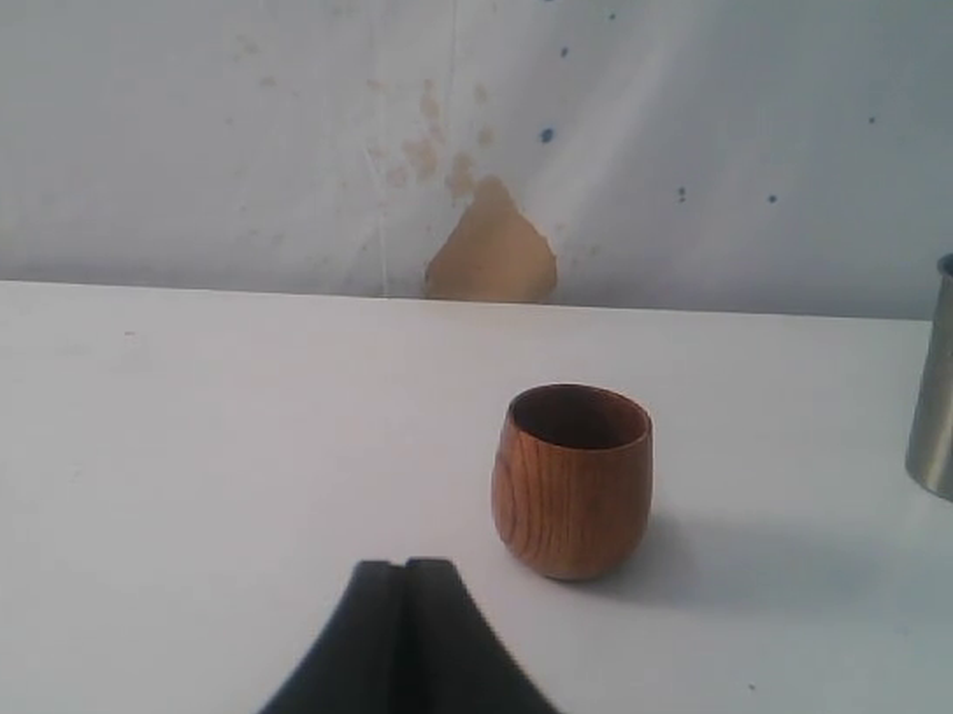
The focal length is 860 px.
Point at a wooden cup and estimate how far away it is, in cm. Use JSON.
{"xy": [573, 479], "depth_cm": 38.1}
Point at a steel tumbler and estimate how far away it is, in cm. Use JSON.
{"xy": [934, 407], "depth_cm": 47.8}
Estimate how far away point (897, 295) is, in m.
0.73
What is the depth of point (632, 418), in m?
0.42
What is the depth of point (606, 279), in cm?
74.6
